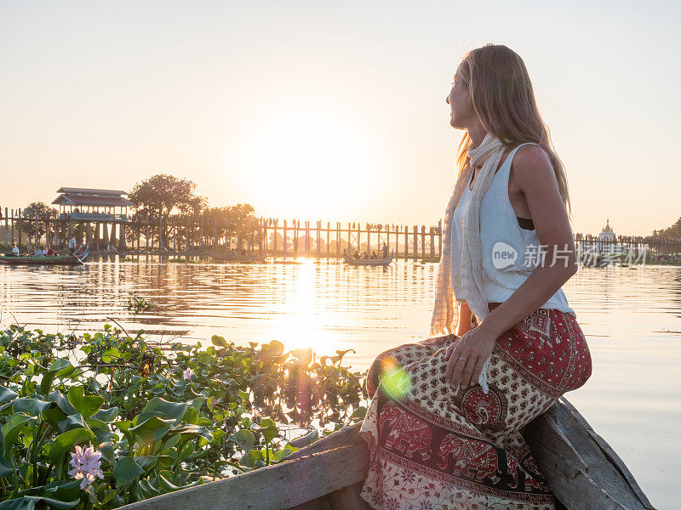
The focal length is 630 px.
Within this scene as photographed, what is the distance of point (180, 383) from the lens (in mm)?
3385

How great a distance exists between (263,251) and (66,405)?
165 feet

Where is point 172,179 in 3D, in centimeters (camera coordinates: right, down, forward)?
(-1691, -758, 6319)

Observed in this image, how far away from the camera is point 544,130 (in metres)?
2.05

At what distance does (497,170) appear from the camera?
1.98 metres

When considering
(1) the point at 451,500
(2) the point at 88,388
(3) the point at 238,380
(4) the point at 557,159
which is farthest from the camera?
(3) the point at 238,380

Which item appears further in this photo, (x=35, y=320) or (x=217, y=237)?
(x=217, y=237)

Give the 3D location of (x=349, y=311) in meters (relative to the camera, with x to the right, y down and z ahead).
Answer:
(0.15, 0.93, 10.36)

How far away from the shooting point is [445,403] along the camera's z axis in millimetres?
1791

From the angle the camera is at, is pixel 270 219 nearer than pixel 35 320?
No

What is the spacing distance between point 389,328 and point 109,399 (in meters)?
5.00

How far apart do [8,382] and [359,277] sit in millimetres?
20420

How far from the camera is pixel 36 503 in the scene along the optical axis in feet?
5.13

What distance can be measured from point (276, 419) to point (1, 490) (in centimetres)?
212

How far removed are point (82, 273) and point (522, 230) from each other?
21.1 meters

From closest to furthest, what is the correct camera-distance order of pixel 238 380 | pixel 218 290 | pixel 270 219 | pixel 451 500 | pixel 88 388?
pixel 451 500 < pixel 88 388 < pixel 238 380 < pixel 218 290 < pixel 270 219

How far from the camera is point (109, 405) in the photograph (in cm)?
342

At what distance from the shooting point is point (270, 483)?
4.91 feet

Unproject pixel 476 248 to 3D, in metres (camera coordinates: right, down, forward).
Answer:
(0.42, -0.02, 1.96)

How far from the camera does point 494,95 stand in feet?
6.64

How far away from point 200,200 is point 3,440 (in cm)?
6430

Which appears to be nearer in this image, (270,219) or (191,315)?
(191,315)

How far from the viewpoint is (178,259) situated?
37844mm
